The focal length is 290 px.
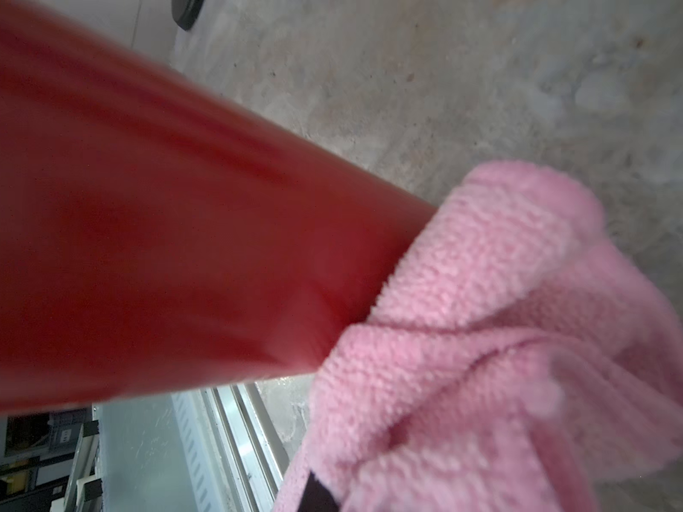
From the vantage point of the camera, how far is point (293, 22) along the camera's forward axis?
0.249 m

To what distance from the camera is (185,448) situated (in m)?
0.288

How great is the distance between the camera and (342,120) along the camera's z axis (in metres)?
0.190

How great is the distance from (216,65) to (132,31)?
0.944 ft

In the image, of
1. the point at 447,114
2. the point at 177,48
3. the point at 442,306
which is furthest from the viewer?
the point at 177,48

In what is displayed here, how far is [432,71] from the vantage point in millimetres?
148

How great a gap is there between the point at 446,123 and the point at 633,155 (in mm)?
69

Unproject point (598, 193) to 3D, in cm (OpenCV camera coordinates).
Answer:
(8.6, -1.9, 9.6)

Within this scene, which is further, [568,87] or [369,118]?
[369,118]

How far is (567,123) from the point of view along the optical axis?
10.5cm

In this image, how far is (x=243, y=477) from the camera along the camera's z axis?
21.3 centimetres

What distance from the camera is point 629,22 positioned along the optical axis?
98 millimetres

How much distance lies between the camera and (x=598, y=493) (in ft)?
0.275

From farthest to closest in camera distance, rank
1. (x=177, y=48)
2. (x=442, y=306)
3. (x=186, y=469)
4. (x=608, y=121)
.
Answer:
1. (x=177, y=48)
2. (x=186, y=469)
3. (x=608, y=121)
4. (x=442, y=306)

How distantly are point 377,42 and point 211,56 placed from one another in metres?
0.301

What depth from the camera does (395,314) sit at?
0.202ft

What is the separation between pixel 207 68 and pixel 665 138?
0.452 m

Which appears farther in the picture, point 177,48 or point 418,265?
point 177,48

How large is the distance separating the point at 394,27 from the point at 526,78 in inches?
3.43

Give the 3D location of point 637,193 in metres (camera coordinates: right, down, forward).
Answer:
(0.092, -0.018, 0.090)

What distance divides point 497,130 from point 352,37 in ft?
0.409

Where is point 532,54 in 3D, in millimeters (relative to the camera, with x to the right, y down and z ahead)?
(75, -74, 117)

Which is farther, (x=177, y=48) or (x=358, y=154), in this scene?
(x=177, y=48)
